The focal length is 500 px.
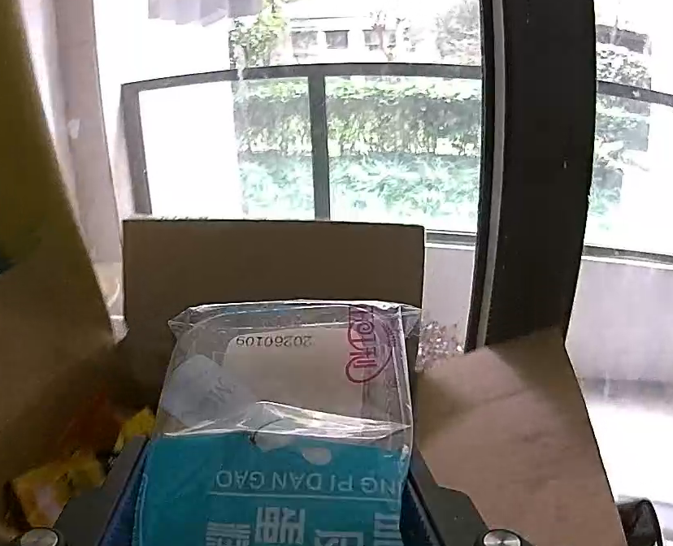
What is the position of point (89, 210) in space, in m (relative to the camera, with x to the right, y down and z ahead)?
(-0.956, -0.262, 1.783)

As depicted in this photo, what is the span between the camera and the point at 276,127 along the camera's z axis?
177.0cm

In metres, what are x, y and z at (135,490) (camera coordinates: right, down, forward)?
(-0.040, 0.044, 0.089)

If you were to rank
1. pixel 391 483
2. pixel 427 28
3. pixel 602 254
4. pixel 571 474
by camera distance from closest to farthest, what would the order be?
pixel 391 483, pixel 571 474, pixel 427 28, pixel 602 254

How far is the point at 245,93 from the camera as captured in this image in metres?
1.741

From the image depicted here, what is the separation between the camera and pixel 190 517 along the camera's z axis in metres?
0.087

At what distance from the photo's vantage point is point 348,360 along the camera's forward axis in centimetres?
12.1

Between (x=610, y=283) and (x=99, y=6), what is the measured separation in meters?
2.147

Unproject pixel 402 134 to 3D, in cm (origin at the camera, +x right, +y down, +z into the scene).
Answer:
(24.0, -48.7, 171.0)

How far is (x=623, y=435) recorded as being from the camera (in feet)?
5.073

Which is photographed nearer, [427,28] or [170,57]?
[427,28]

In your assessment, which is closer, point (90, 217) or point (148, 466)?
point (148, 466)

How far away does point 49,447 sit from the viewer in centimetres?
32.8

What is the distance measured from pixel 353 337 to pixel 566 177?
0.244 metres

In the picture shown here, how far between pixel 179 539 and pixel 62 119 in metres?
1.925

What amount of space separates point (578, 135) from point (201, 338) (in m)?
0.278

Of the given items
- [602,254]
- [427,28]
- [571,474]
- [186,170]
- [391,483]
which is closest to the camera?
[391,483]

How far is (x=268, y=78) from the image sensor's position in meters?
1.705

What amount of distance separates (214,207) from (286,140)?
40.2cm

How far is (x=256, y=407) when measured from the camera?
10.7cm

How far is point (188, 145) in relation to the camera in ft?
6.089

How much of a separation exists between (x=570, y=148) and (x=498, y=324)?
13.5cm
